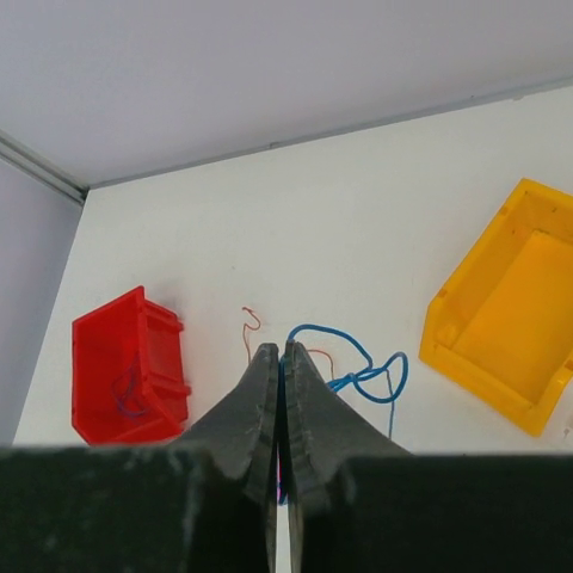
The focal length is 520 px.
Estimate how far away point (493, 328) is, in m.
0.485
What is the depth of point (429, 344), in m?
0.464
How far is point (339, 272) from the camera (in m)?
0.594
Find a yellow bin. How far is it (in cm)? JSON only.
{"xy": [562, 256], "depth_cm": 47.8}
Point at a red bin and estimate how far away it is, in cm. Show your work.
Pixel: (119, 358)
Endpoints: (72, 366), (182, 363)
Span in the image = √((182 - 72)² + (366 - 363)²) = 110 px
Physical span ≈ 13.4 cm
Distance from the camera = focal length × physical span / span in the image = 520 × 13.4 / 110 = 63.3 cm
